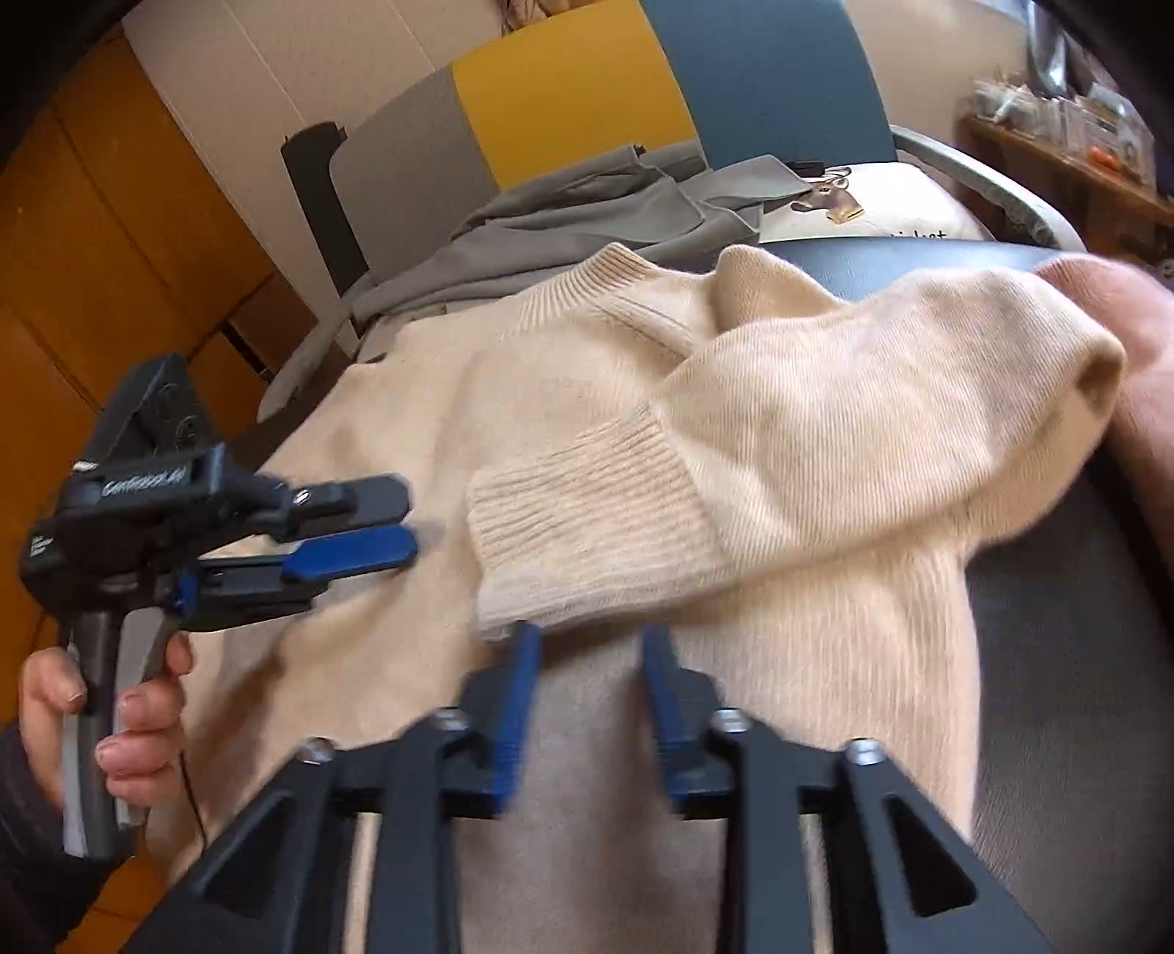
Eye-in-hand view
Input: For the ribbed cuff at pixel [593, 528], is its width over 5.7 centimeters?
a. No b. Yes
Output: b
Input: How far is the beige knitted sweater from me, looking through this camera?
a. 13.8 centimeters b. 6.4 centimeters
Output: a
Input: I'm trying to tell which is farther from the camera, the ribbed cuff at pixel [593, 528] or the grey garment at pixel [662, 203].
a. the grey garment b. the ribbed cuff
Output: a
